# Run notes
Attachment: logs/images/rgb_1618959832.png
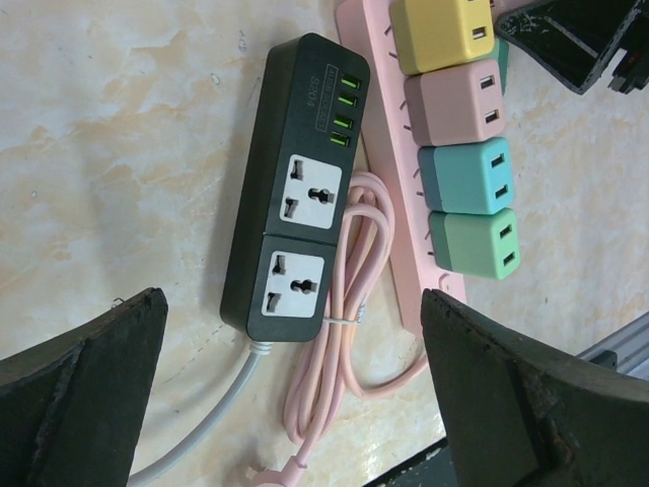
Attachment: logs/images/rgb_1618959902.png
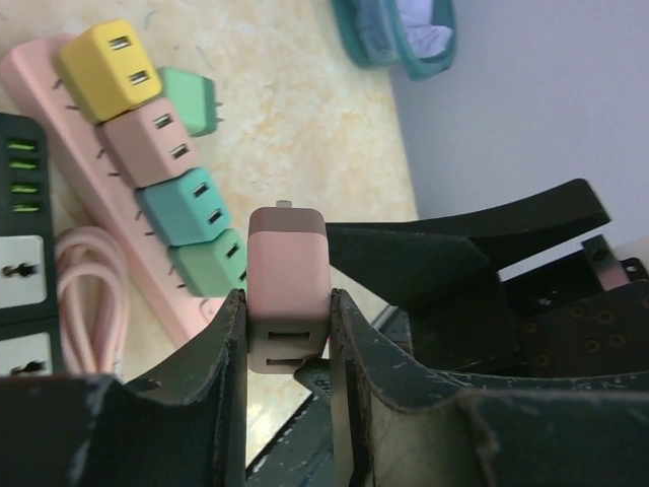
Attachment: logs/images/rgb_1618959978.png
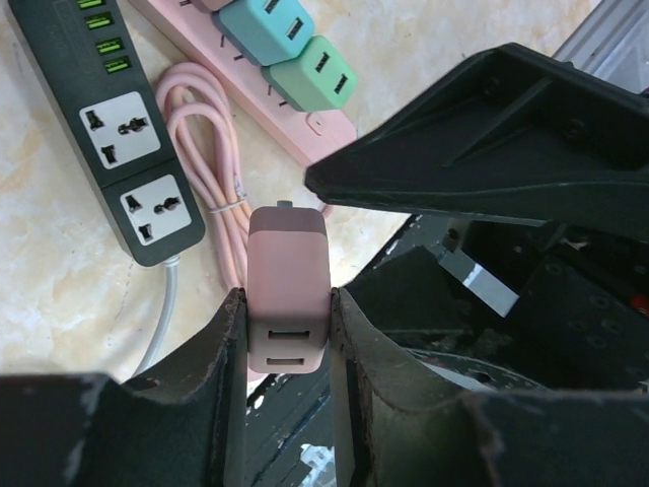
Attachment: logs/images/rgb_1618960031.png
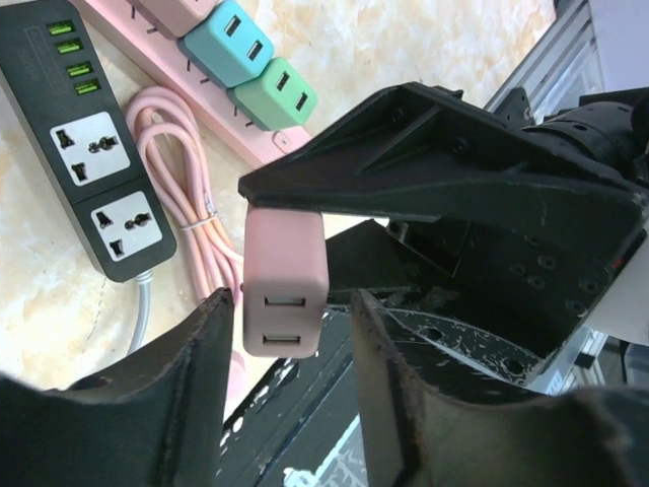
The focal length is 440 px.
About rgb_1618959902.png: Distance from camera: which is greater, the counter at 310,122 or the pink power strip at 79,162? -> counter
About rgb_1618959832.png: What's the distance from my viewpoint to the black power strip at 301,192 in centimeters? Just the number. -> 22.6
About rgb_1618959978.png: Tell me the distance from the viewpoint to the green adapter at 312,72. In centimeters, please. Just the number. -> 24.7
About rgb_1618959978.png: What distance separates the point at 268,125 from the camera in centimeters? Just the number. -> 30.0
